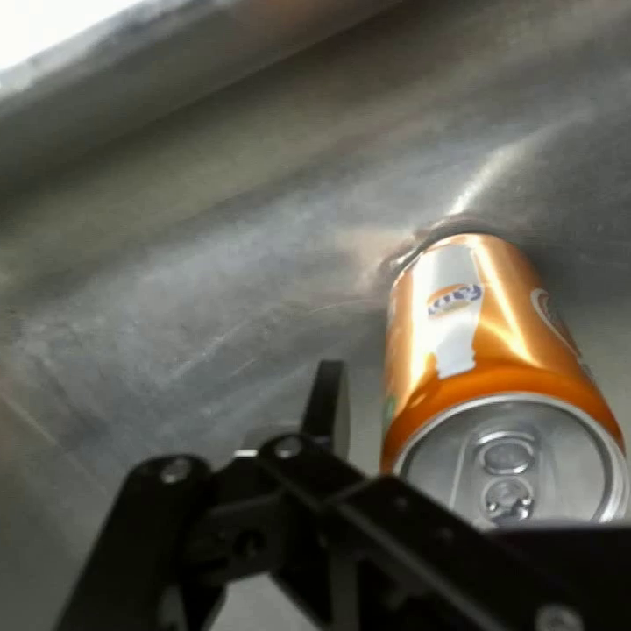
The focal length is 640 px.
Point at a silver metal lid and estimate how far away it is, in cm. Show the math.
Pixel: (512, 458)
Opposite edges: (395, 465), (622, 453)
Span in the image = √((622 − 395)² + (465 − 453)²) = 227 px
Real span ≈ 5.2 cm
Distance = focal length × real span ÷ span in the image = 640 × 5.2 ÷ 227 = 14.7 cm
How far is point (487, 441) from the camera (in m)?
0.15
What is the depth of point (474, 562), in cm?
8.1
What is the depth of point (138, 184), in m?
0.22
